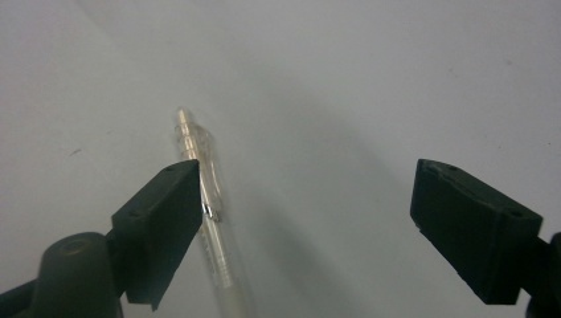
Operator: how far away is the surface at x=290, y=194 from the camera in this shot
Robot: 16.2 centimetres.
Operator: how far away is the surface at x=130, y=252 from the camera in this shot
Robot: 6.4 centimetres.
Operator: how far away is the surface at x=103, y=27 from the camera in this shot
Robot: 16.9 centimetres.
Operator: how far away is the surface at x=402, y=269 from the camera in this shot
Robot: 16.1 centimetres.
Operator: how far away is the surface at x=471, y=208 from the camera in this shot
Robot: 7.1 centimetres.
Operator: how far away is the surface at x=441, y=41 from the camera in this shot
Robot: 20.6 centimetres.
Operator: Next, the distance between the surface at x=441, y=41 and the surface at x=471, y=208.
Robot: 18.0 centimetres.
